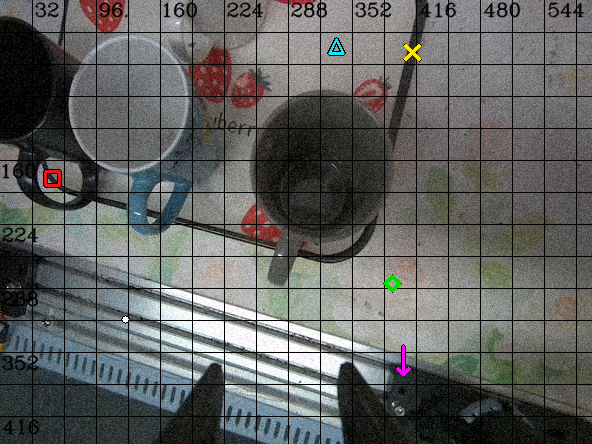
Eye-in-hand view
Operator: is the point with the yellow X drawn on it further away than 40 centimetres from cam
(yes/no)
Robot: No.
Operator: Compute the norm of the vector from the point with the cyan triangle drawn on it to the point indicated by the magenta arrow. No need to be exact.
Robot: Just about 32 centimetres.
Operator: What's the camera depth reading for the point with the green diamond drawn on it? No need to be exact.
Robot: Somewhere near 26 centimetres.
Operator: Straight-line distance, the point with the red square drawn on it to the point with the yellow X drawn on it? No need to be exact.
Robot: About 38 centimetres apart.
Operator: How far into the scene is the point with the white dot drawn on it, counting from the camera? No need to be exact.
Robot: The depth is 27 centimetres.
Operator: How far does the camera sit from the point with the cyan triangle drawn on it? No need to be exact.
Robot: Roughly 26 centimetres from the viewpoint.
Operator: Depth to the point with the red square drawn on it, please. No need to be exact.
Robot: It's roughly 25 centimetres from the lens.
